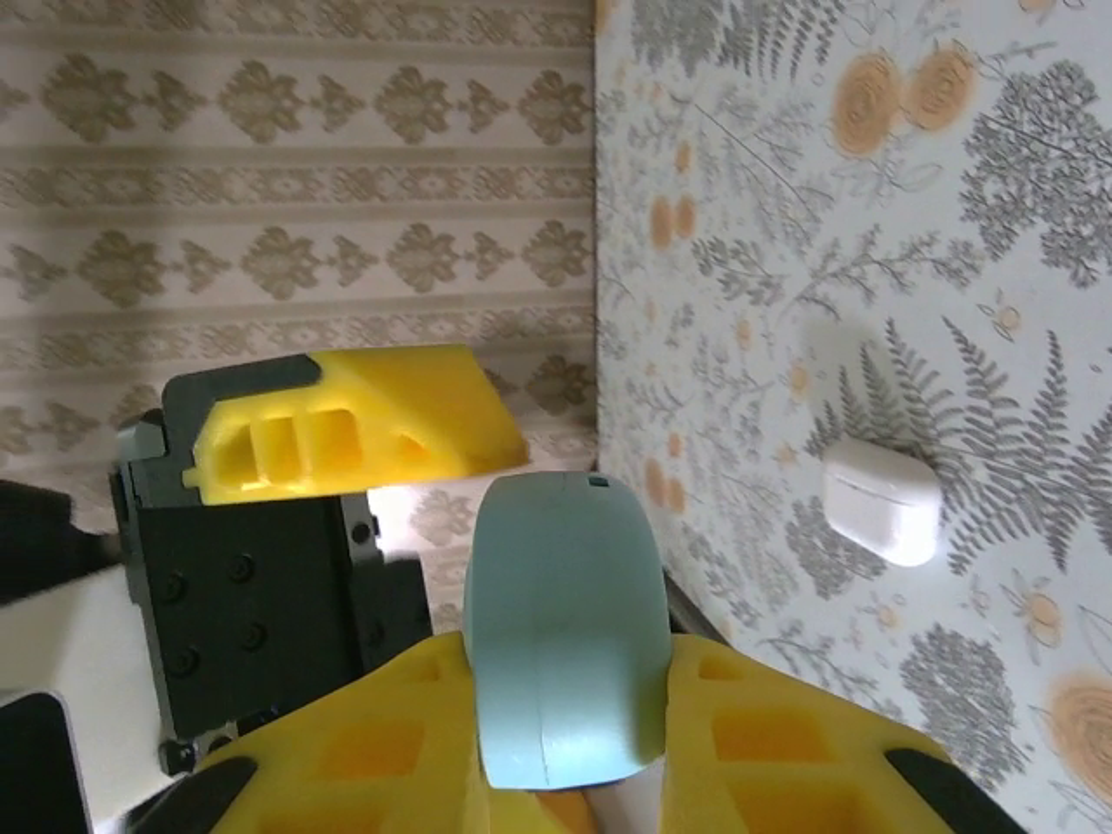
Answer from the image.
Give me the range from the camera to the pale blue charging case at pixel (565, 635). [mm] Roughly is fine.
81
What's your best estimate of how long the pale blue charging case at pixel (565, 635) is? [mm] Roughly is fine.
42
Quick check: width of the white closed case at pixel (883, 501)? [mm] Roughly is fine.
51
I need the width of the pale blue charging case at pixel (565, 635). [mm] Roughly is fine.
25
